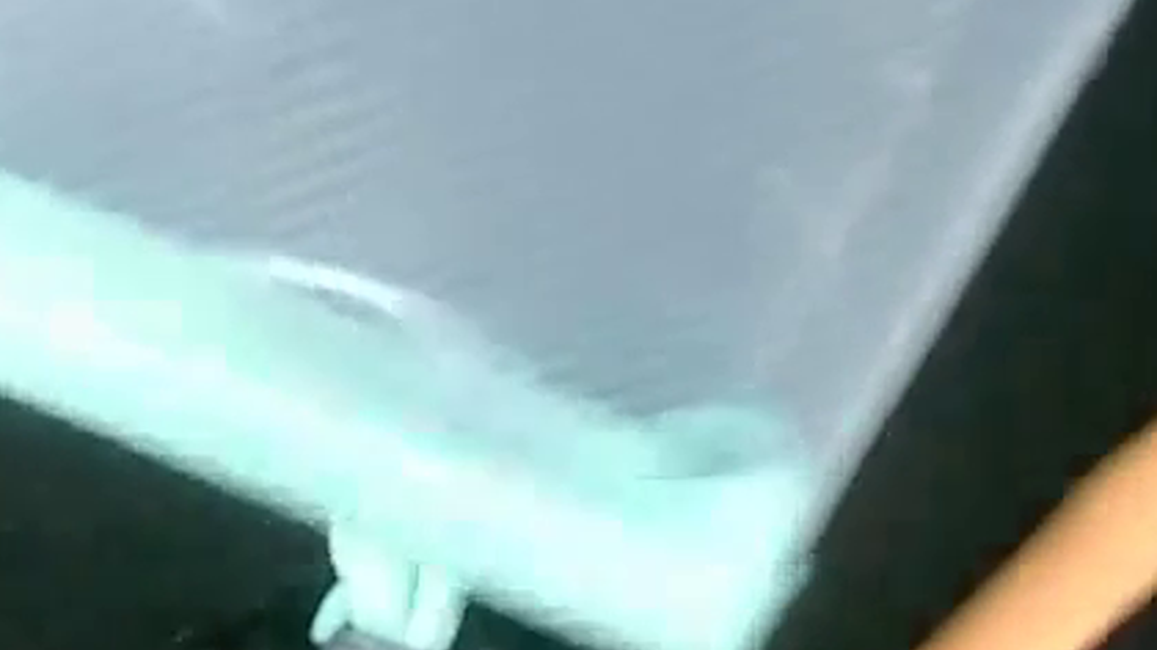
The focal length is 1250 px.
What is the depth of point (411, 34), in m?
0.105
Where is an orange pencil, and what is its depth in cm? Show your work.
Position in the image: (1042, 615)
Endpoints: (1012, 558), (1095, 646)
Size in pixels = √((1095 − 1012)² + (646 − 558)²) = 121 px
Real size ≈ 1.1 cm
Distance from the camera = focal length × real size / size in pixels = 1250 × 1.1 / 121 = 11.4 cm
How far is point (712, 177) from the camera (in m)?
0.110
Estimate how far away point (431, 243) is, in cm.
11.3
